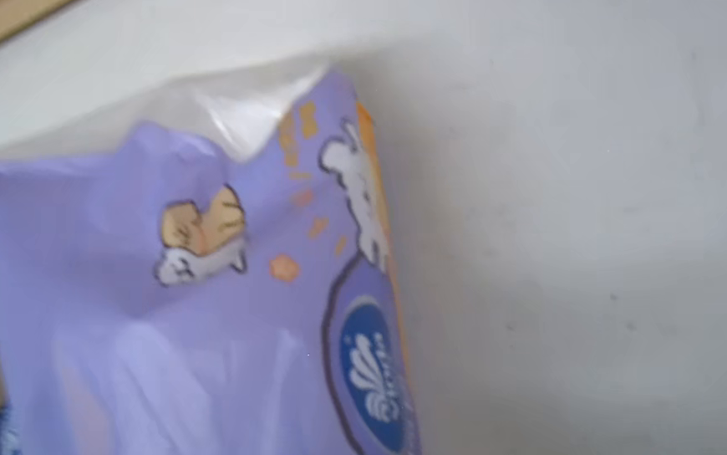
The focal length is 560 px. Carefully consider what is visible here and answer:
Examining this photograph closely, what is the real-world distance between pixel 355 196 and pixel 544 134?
2.53 inches

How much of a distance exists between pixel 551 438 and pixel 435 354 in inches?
1.25

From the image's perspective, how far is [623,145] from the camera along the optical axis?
0.488ft

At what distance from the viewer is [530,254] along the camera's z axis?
147 mm

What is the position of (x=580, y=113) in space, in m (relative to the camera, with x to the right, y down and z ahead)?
(0.052, -0.025, 0.154)

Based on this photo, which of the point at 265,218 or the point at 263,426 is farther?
the point at 265,218

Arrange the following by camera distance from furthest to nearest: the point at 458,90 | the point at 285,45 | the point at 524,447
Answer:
the point at 285,45 > the point at 458,90 > the point at 524,447

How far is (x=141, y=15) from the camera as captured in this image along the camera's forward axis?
209 millimetres

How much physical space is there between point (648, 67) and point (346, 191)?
8.6cm

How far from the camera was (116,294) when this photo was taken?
0.10 meters

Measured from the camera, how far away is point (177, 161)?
4.97 inches

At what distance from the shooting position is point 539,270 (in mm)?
145

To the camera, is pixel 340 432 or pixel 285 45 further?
pixel 285 45

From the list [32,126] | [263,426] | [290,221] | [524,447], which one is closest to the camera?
[263,426]

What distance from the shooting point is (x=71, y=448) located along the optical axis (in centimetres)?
9.7

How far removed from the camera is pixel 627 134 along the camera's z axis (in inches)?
5.88

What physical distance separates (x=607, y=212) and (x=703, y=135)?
0.98 inches

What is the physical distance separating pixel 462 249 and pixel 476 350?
0.02 meters

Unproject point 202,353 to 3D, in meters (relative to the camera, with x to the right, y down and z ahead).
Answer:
(-0.028, 0.020, 0.092)

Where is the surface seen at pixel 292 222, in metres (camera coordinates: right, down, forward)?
(-0.014, -0.001, 0.107)

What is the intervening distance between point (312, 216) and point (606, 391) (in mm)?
78

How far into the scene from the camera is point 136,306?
0.333 ft
